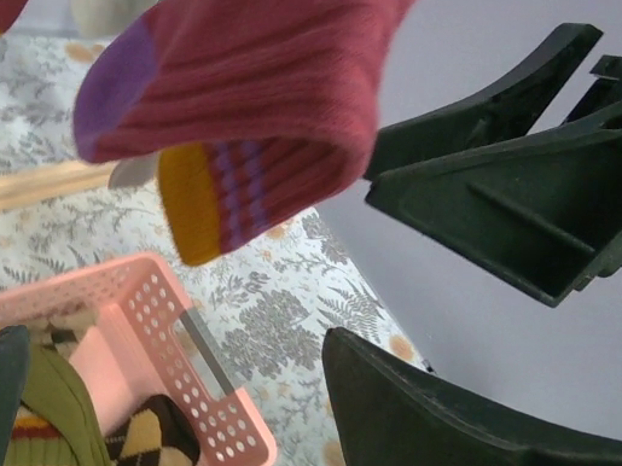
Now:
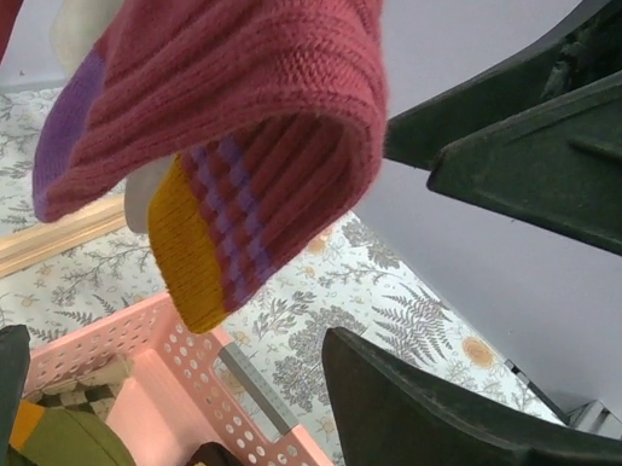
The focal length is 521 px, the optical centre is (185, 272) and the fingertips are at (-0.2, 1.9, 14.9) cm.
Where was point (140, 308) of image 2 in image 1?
[113, 265]
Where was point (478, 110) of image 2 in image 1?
[419, 142]
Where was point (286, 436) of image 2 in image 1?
[229, 396]
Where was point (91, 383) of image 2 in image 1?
[60, 326]
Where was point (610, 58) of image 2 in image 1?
[522, 120]
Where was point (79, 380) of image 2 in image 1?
[50, 321]
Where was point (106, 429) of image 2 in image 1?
[71, 369]
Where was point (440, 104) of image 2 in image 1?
[392, 133]
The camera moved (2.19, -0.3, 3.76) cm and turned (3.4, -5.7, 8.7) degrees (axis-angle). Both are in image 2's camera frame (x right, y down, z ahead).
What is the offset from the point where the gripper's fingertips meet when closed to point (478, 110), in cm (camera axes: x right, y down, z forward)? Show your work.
In image 1: (419, 142)
Lens distortion: small
With the camera's turn undone = (419, 142) rotated by (-3.4, 5.7, -8.7) degrees = (459, 130)
Parallax in y = 130 − 110 = 20 px
Pixels from centre = 130 − 272 = -142 px
Depth = (focal length × move down − pixels from centre × move ahead) / parallax = (521 × (-0.3) − (-142) × 3.76) / 20 = (-156.3 − (-533.92)) / 20 = 377.62 / 20 = 18.9 cm
Right of the camera ≈ 10.8 cm
Down from the camera ≈ -6.0 cm
From the fingertips = (right, down, depth) − fingertips = (10.8, -6.0, 18.9) − (-0.2, 1.9, 14.9) = (11.0, -7.9, 4.0) cm
Between the fingers? no
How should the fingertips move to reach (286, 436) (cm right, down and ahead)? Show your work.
In image 1: (229, 396)
Lens distortion: small
With the camera's turn undone = (229, 396) rotated by (-3.4, 5.7, -8.7) degrees = (304, 419)
Parallax in x = 304 − 286 = 18 px
Pixels from centre = 304 − 185 = 119 px
Depth = (focal length × move right − pixels from centre × move ahead) / parallax = (521 × 2.19 − 119 × 3.76) / 18 = (1140.99 − 447.44) / 18 = 693.55 / 18 = 38.5 cm
Right of the camera ≈ 7.6 cm
Down from the camera ≈ 12.2 cm
From the fingertips = (right, down, depth) − fingertips = (7.6, 12.2, 38.5) − (-0.2, 1.9, 14.9) = (7.8, 10.3, 23.6) cm
Between the fingers? no
